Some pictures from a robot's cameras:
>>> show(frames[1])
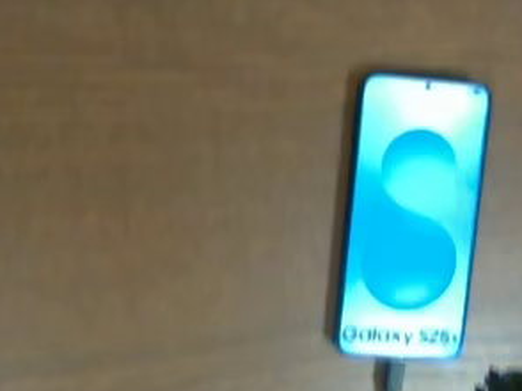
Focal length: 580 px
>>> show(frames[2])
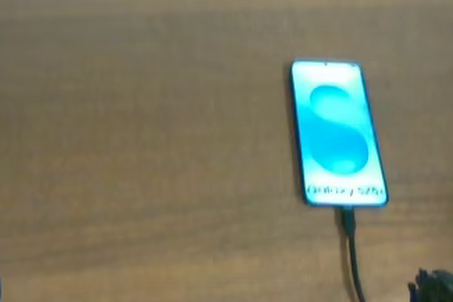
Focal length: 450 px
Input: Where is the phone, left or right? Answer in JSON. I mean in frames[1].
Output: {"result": "right"}
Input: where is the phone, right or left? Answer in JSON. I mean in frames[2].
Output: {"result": "right"}
